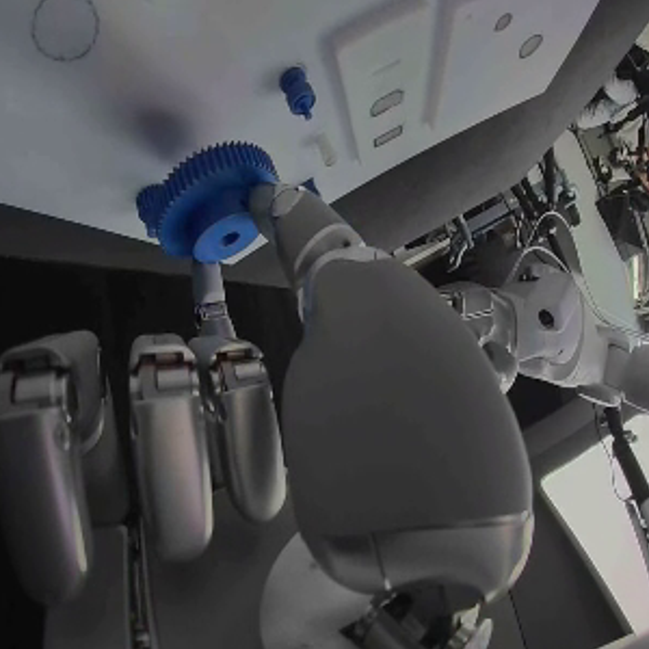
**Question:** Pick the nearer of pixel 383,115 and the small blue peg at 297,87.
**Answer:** small blue peg at 297,87

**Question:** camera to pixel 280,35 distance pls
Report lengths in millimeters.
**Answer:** 99

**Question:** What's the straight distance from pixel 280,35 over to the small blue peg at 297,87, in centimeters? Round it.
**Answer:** 2

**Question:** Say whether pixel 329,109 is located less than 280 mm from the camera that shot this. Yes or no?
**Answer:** yes

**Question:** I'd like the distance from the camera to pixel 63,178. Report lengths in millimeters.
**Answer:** 97

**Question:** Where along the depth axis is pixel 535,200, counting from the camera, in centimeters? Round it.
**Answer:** 73

